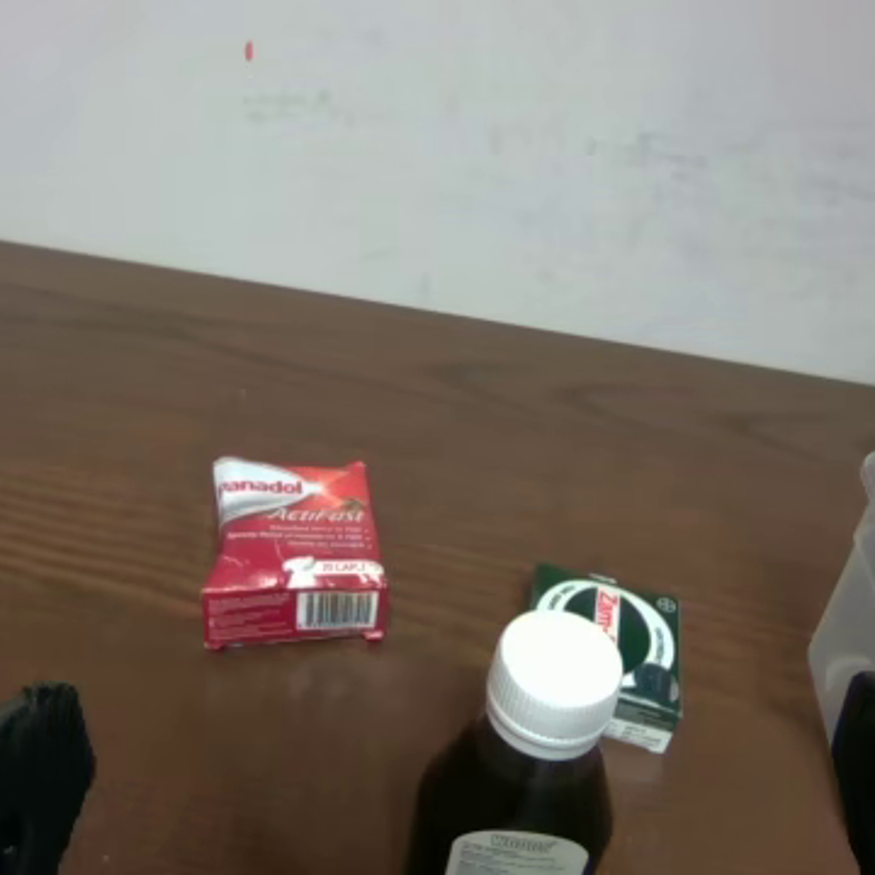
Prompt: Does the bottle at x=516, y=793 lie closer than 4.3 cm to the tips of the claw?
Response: no

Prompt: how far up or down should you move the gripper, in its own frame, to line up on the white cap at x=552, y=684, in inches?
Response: down: 2.1 in

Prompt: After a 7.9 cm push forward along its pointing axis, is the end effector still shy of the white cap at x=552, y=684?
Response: no

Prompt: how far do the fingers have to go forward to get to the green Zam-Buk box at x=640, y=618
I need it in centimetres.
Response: approx. 18.2 cm

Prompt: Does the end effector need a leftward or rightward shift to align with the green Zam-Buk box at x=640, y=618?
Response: right

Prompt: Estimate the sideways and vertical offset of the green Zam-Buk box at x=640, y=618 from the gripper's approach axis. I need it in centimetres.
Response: right: 7.9 cm, down: 13.2 cm

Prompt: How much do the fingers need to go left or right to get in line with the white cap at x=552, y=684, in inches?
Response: right: 1.0 in

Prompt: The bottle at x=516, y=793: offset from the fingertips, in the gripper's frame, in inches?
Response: right: 0.7 in, down: 3.3 in, forward: 2.3 in

